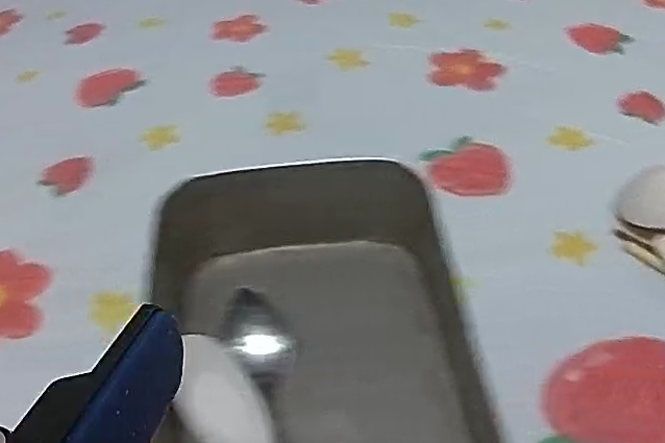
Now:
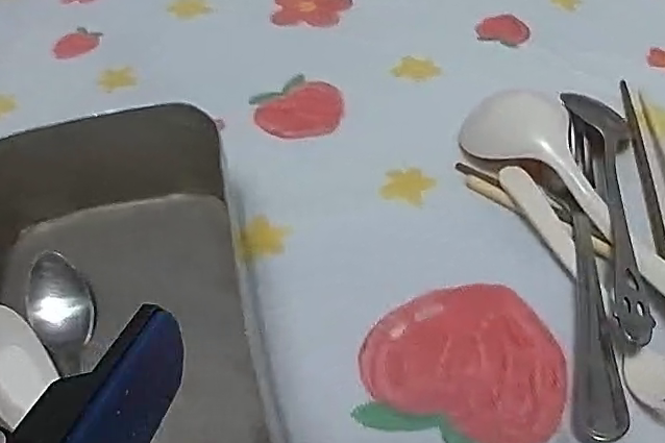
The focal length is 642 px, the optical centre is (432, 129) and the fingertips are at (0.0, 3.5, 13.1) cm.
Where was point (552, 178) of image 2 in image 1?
out of view
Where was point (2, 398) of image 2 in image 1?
[198, 422]
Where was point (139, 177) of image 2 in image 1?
[337, 223]
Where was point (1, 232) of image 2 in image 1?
[190, 264]
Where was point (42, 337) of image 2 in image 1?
[245, 368]
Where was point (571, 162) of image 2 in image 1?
out of view
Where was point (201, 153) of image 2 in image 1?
[408, 208]
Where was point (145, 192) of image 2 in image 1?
[333, 236]
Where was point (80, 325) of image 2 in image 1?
[286, 359]
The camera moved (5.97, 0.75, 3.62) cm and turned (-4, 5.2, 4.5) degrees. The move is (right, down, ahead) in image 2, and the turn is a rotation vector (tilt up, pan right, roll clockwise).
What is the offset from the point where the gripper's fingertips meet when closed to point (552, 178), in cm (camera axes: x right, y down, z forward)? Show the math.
Match in image 1: out of view, so can't triangulate
Depth ≈ 29.8 cm
Right of the camera = (x − centre x) × depth ÷ focal length = (552 − 432) × 29.8 ÷ 642 = 5.6 cm
Down from the camera = (y − centre y) × depth ÷ focal length = (178 − 129) × 29.8 ÷ 642 = 2.3 cm
Offset = (right, down, depth) − fingertips = (5.6, 2.3, 29.8) − (0.0, 3.5, 13.1) = (5.6, -1.2, 16.7) cm
Between the fingers? no
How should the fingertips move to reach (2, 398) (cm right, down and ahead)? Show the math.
Match in image 1: (198, 422)
Lens distortion: too large to triangulate
Depth ≈ 18.3 cm
Right of the camera ≈ -15.9 cm
Down from the camera ≈ 10.0 cm
Offset = (right, down, depth) − fingertips = (-15.9, 10.0, 18.3) − (0.0, 3.5, 13.1) = (-15.9, 6.5, 5.2) cm
Between the fingers? no
